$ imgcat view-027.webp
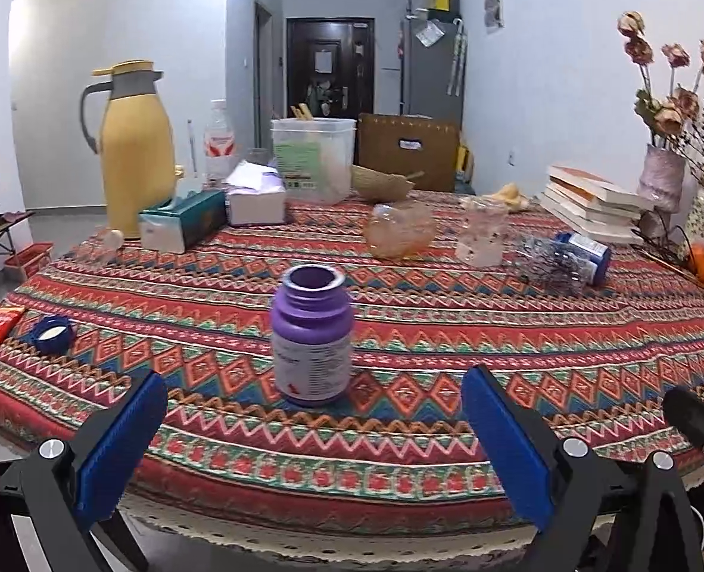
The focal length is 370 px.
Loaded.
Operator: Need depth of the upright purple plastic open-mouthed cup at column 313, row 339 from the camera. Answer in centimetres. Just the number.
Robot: 24.3
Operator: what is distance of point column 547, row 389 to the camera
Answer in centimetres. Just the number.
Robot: 29.5
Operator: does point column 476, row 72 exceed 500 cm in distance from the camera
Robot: no
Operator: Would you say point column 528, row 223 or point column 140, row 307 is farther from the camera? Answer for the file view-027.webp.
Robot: point column 528, row 223
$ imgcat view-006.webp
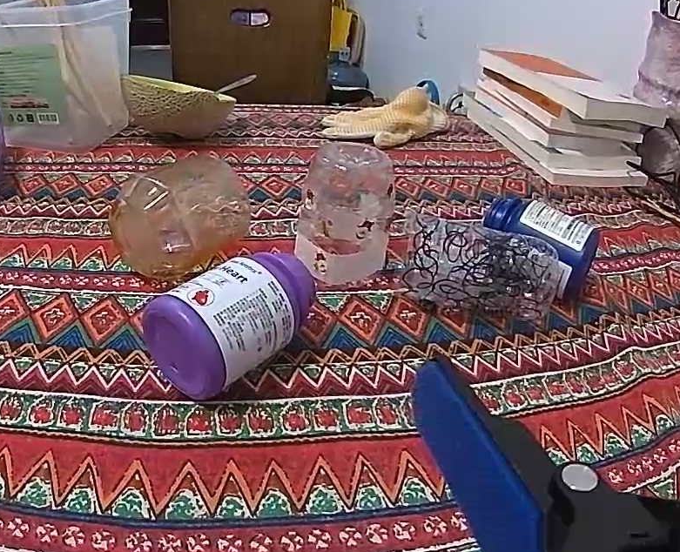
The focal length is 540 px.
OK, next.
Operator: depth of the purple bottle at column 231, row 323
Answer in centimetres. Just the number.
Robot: 27.5
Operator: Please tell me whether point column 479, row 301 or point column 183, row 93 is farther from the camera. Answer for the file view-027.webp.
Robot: point column 183, row 93
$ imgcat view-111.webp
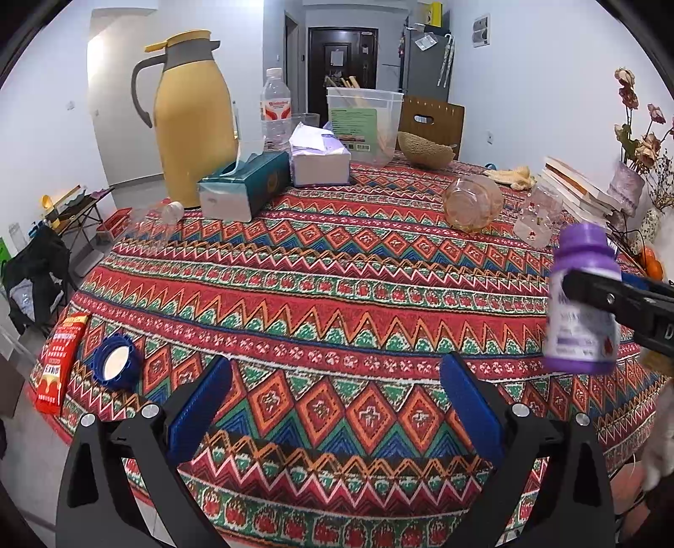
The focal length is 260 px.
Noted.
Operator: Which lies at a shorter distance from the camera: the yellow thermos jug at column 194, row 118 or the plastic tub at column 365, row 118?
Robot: yellow thermos jug
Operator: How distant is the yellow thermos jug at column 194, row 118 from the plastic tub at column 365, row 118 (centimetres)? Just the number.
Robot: 33.2
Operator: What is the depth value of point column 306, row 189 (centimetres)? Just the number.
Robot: 42.0
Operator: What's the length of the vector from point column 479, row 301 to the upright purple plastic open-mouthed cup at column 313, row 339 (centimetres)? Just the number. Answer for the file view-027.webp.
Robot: 26.0
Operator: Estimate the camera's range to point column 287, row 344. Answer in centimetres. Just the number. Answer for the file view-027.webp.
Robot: 24.9
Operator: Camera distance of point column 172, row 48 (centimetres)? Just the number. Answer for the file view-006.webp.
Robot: 110.7
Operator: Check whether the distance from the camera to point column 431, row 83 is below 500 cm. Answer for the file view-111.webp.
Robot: yes
